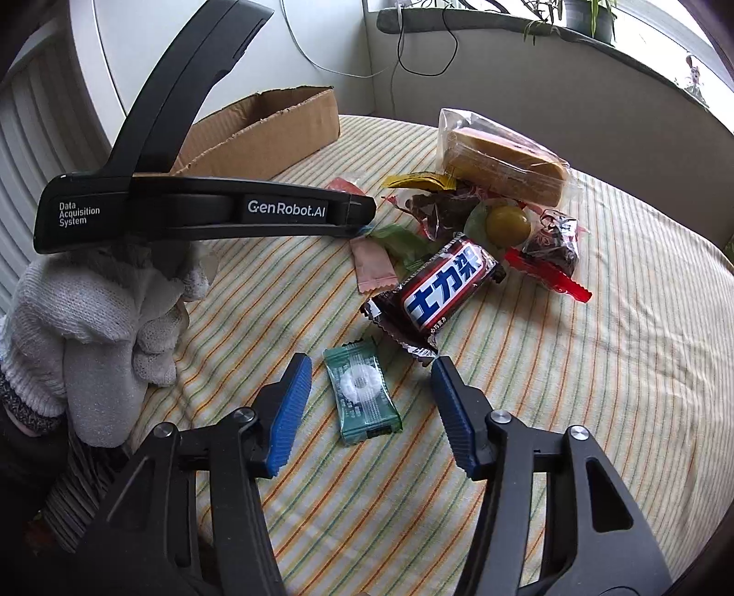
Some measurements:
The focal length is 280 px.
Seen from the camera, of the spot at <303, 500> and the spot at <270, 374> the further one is the spot at <270, 374>.
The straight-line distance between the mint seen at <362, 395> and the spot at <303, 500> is 0.056m.
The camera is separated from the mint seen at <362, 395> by 0.118m.
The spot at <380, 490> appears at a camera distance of 0.094m.
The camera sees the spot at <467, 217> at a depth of 0.161m.
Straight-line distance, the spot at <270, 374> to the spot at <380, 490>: 0.076m.
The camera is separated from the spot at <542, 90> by 0.412m.
